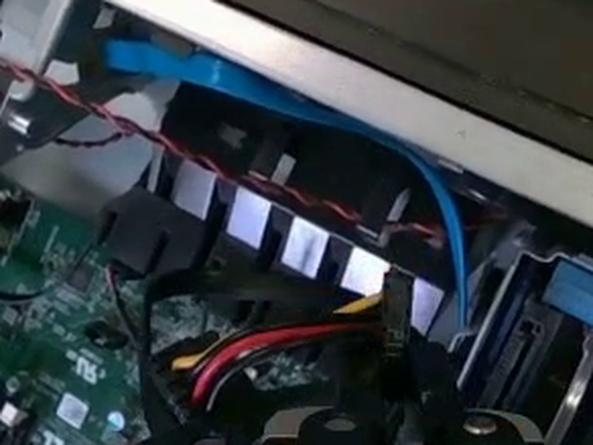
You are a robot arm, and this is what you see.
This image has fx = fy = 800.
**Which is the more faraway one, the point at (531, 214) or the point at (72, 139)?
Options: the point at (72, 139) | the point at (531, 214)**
the point at (72, 139)

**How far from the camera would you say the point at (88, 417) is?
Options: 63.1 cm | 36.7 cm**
36.7 cm

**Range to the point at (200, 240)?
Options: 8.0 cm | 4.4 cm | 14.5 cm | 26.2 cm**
26.2 cm

